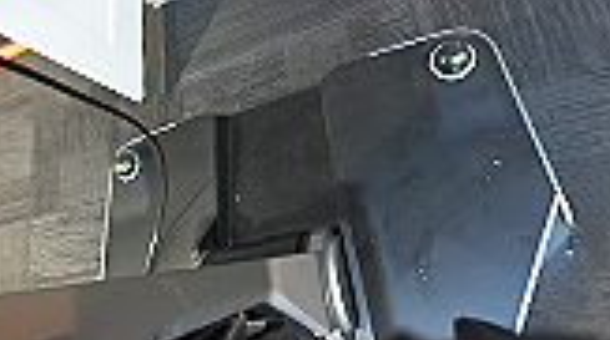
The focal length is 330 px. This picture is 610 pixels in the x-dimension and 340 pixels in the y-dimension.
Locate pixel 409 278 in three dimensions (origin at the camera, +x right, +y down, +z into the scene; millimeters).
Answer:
(120, 125, 376)

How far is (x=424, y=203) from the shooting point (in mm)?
395

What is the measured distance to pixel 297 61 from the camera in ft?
2.614

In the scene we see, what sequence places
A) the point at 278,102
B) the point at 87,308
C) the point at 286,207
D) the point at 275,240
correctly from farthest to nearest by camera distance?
the point at 278,102
the point at 286,207
the point at 275,240
the point at 87,308

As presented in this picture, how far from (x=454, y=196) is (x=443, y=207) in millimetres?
18

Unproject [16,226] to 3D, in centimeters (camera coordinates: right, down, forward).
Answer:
(-89.6, 17.5, 98.5)

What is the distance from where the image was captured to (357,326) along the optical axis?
0.349m

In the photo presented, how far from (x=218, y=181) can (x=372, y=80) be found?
0.277 m

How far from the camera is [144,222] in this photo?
0.534 m

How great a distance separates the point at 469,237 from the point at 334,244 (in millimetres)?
153

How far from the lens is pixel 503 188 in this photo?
370 mm

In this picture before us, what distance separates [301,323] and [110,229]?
43.1 centimetres

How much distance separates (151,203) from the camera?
54.0cm

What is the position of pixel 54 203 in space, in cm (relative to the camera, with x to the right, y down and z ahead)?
(-76.3, 10.3, 97.0)

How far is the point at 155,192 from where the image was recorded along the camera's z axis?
0.544 meters

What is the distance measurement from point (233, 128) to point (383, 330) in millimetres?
395

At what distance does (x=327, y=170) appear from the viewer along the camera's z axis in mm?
481

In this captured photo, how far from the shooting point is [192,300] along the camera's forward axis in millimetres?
170

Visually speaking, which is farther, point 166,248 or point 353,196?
point 166,248

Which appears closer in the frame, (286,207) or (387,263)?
(387,263)

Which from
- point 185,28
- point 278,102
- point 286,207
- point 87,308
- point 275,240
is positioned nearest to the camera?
point 87,308

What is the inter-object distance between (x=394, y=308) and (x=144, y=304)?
0.305 meters

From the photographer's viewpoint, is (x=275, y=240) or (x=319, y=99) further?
(x=319, y=99)
